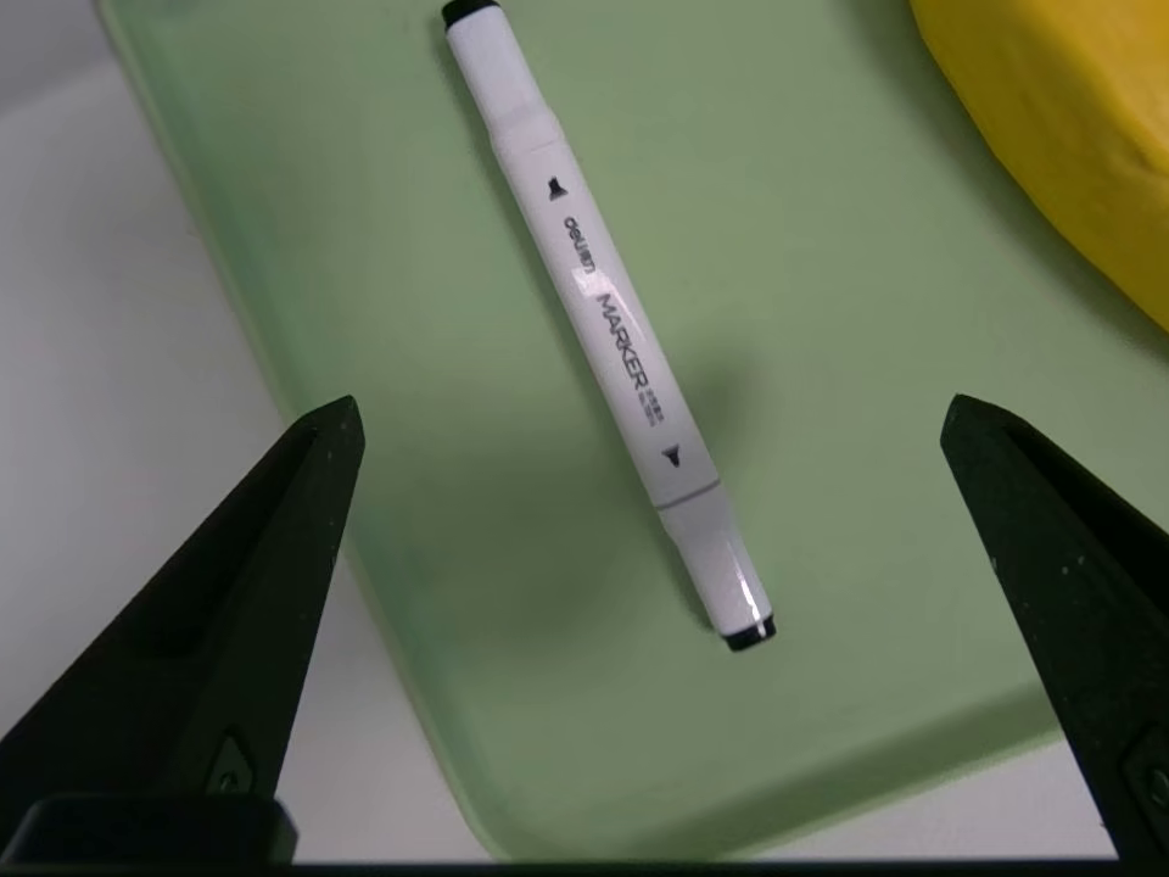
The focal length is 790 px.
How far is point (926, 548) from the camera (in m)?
0.183
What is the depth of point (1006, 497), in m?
0.105
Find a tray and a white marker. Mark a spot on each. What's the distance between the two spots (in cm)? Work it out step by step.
Tray: at (862, 284), depth ≈ 17.9 cm
White marker: at (678, 473), depth ≈ 17.3 cm
Offset across the image ≈ 6.0 cm
Depth offset = 17.9 - 17.3 = 0.6 cm
Distance = √(offset across the image² + depth offset²) = √(6.0² + 0.6²) = 6.0 cm
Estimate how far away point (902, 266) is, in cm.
17.8
